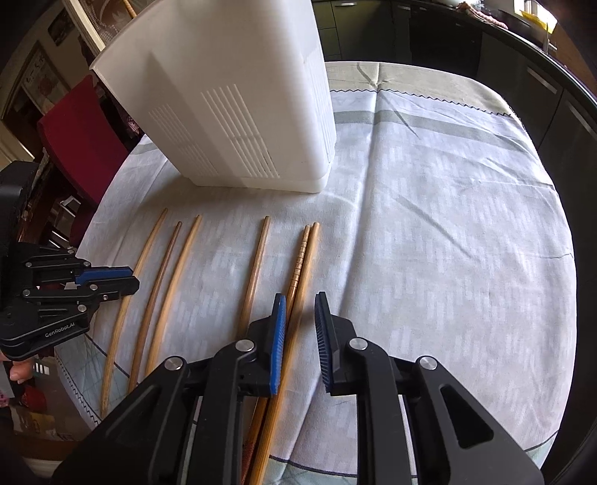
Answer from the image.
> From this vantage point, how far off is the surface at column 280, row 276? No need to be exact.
6 inches
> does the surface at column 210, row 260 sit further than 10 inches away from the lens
no
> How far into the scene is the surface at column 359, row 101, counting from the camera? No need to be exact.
8 inches
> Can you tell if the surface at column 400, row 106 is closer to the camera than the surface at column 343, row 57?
yes
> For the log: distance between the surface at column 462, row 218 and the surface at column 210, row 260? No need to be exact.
7 inches
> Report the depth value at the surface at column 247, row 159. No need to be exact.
6 inches
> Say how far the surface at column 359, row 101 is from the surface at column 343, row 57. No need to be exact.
61 inches
